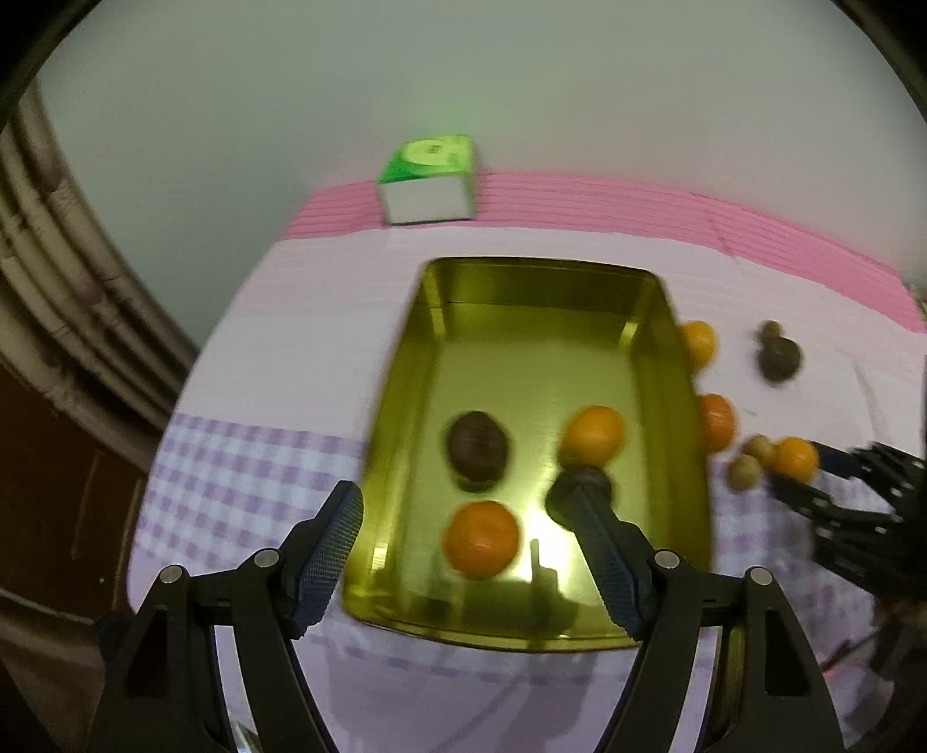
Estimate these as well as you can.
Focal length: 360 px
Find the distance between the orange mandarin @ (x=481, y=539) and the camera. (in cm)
About 15.9 centimeters.
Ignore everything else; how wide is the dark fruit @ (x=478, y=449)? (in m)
About 0.038 meters, judging by the image.
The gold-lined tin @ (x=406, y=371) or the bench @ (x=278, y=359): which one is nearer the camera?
It looks like the gold-lined tin is nearer.
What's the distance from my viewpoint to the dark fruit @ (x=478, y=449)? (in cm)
Maybe 18.7 centimeters.
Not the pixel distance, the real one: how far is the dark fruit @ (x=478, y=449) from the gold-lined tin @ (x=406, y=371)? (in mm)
Roughly 69 millimeters.
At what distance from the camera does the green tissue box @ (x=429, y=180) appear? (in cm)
The camera is 31.4 centimeters from the green tissue box @ (x=429, y=180).
